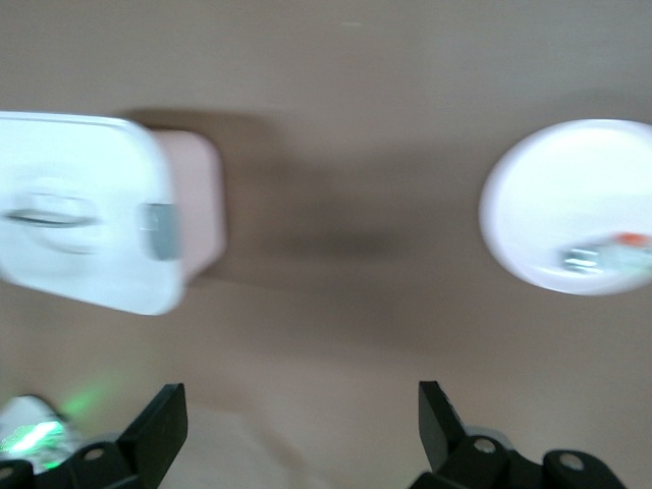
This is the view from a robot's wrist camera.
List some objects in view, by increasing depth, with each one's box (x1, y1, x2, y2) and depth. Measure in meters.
1. white round plate: [480, 119, 652, 294], 0.415 m
2. white plastic container: [0, 112, 226, 315], 0.449 m

